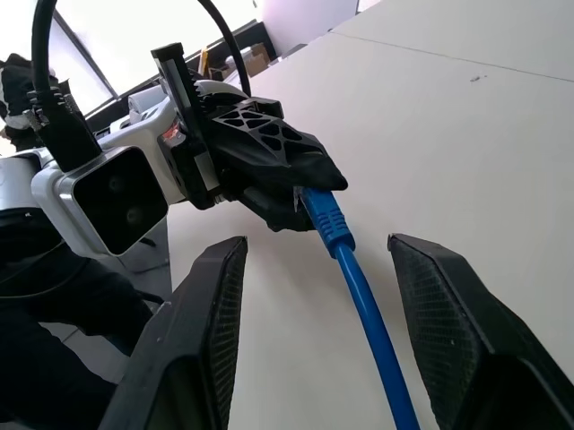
**Is pixel (221, 193) nearer than 0.08 m to the camera or not?**
no

**Is pixel (44, 49) nearer than 0.3 m to the camera or not?**
yes

**Is pixel (400, 250) nearer than 0.06 m to the camera or not?**
no

**Is pixel (172, 143) nearer than 0.12 m to the camera or not?**
no

**Is pixel (332, 217) nearer than 0.2 m to the camera or not?**
yes

**Is pixel (344, 260) nearer than 0.06 m to the camera or not?**
no

**Would pixel (133, 227) be more than 0.1 m from the camera in this shot?**
yes

**Please estimate how far pixel (172, 143) lies from pixel (221, 193). In metres, please.**
0.036 m

